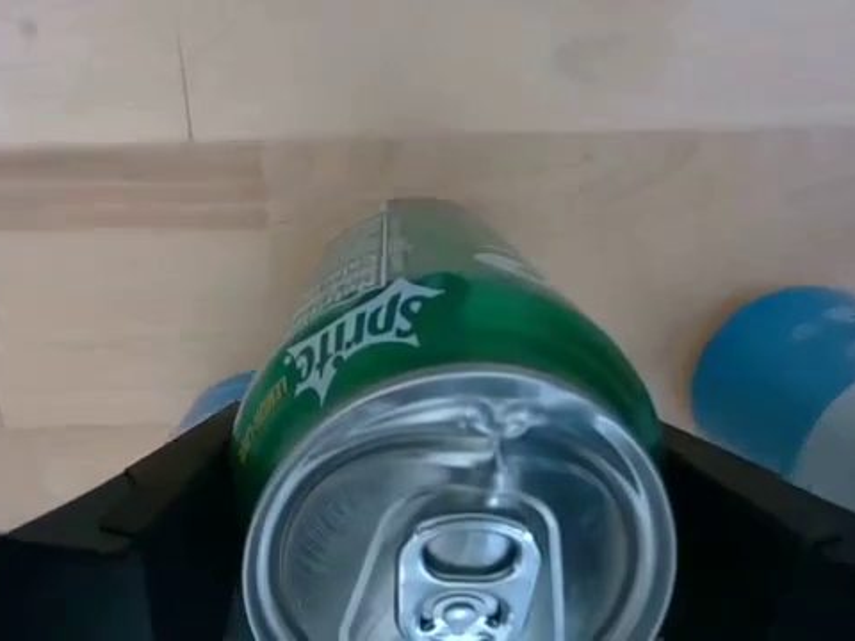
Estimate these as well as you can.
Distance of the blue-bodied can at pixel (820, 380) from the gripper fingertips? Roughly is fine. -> approx. 4 inches
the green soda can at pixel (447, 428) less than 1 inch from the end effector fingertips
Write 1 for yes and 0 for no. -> 0
